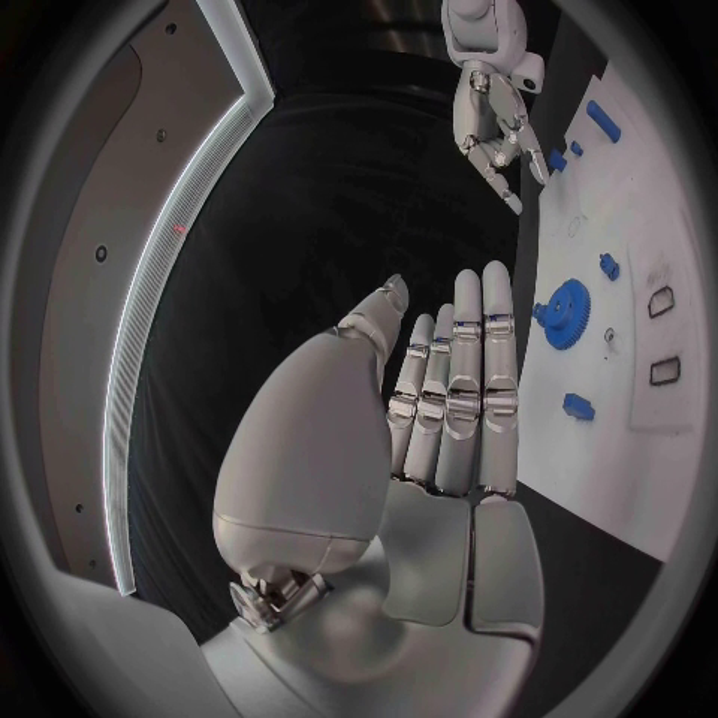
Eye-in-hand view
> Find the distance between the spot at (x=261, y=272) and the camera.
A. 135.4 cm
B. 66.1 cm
B
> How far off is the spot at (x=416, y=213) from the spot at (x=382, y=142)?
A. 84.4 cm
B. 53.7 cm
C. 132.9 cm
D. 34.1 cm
D
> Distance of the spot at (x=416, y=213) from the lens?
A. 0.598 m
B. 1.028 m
A
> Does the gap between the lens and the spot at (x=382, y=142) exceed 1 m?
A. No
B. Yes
A
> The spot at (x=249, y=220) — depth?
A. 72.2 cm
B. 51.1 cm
A
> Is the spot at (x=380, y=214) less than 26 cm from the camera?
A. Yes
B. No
B
